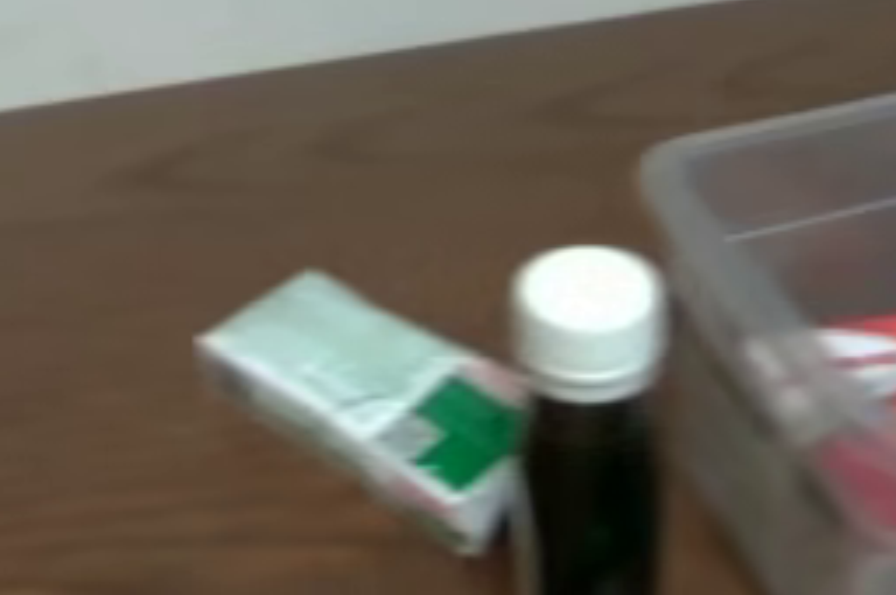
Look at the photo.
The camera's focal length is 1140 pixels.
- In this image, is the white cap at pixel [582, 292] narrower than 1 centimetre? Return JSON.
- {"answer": false}
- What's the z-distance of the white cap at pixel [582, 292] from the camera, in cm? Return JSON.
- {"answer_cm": 23.2}
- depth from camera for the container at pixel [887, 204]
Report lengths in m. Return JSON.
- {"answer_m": 0.339}
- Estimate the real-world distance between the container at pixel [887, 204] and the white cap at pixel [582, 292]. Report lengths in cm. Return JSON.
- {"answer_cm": 15.2}
